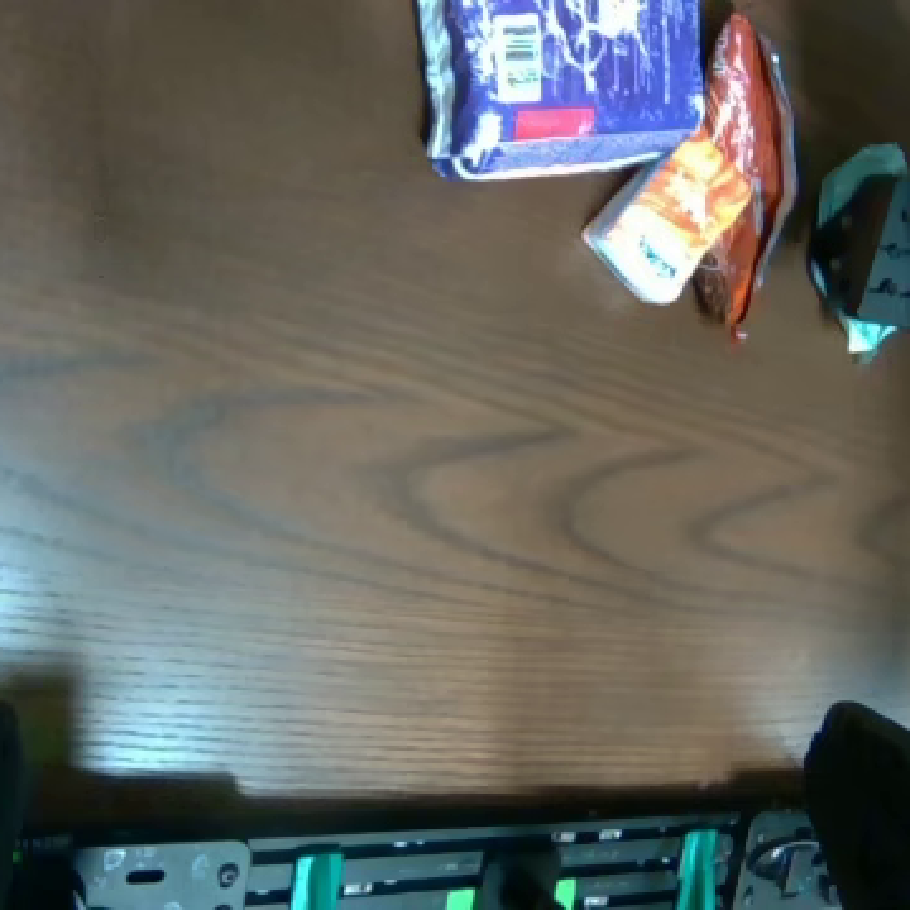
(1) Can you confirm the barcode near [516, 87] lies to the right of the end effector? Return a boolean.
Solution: True
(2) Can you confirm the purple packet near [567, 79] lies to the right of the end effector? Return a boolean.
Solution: True
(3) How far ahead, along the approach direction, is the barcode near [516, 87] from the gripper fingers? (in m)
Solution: 0.302
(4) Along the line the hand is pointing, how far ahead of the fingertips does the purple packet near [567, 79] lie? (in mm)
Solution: 312
